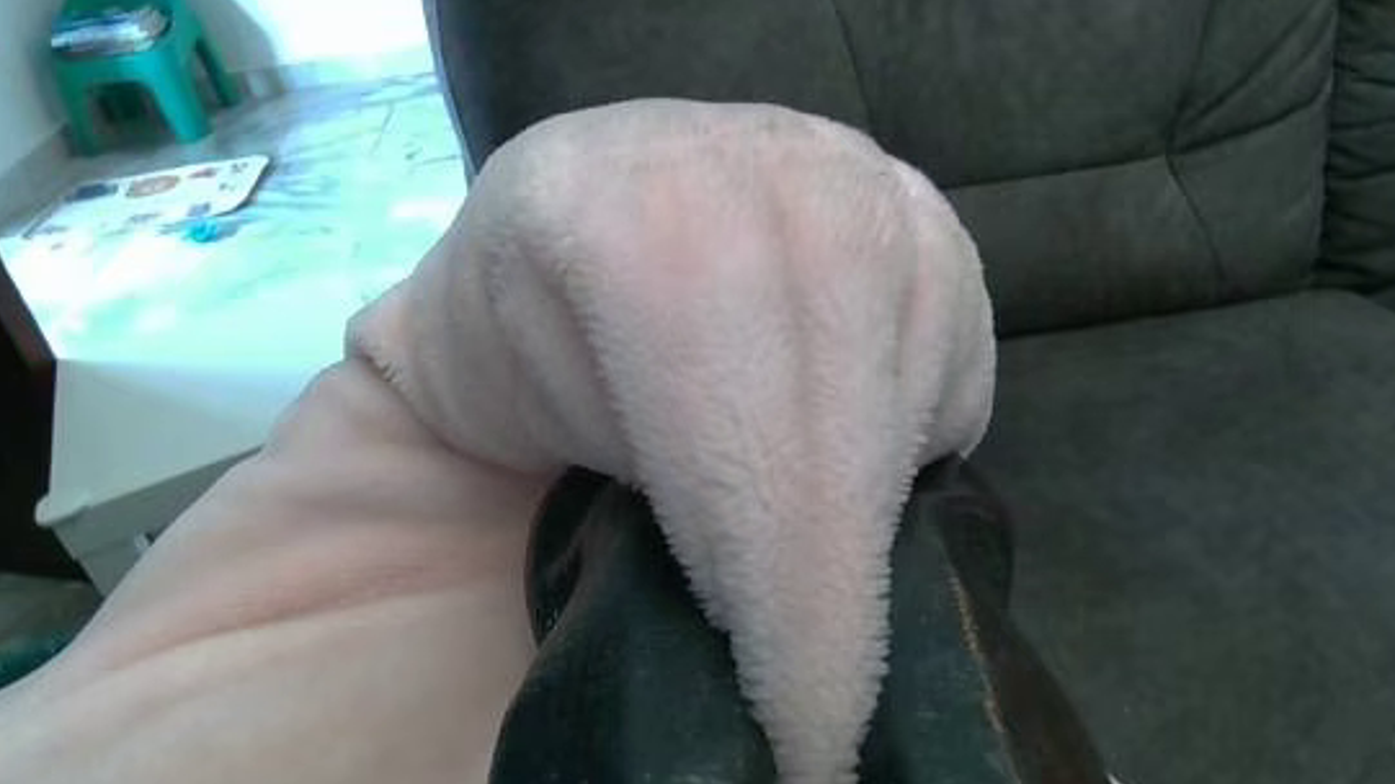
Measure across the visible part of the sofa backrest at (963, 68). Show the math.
Real size ≈ 69.5 cm
Edges: (442, 68), (1331, 68)
Apparent size = 1331 - 442 = 889 px
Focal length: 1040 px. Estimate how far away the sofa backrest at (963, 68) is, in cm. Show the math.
Distance from the camera = focal length * real size / apparent size = 1040 * 69.5 / 889 = 81.3 cm
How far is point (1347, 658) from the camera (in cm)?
51.4
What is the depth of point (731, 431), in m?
0.07
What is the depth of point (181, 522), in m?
0.13
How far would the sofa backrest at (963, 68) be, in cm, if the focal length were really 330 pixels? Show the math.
Distance from the camera = focal length * real size / apparent size = 330 * 69.5 / 889 = 25.8 cm
